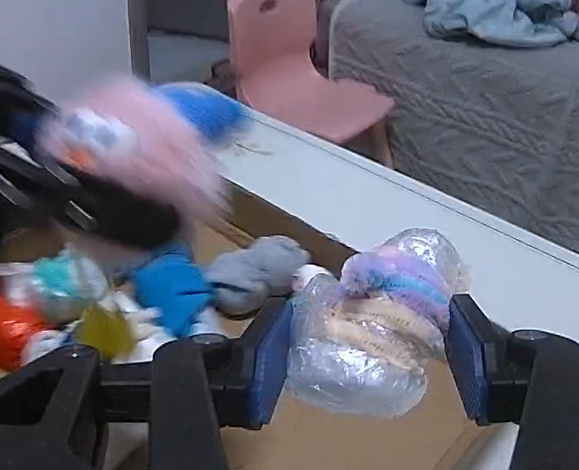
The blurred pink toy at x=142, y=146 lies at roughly 182 mm from the camera.
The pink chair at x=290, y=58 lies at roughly 1308 mm from the camera.
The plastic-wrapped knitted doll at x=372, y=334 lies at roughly 131 mm from the camera.
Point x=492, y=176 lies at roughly 1201 mm from the camera.
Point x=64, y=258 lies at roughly 389 mm from the camera.
